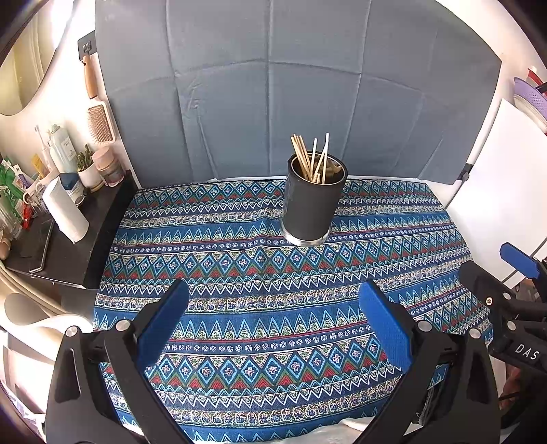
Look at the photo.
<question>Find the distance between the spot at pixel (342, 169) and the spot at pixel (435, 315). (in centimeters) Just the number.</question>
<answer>39.2</answer>
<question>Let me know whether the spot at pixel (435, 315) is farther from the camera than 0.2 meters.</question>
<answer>Yes.</answer>
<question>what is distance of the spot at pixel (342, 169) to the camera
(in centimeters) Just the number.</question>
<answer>37.2</answer>
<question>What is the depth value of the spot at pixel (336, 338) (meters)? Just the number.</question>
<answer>0.323</answer>
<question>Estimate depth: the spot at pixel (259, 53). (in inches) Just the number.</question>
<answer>12.6</answer>
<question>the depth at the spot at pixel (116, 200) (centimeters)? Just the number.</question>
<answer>43.1</answer>
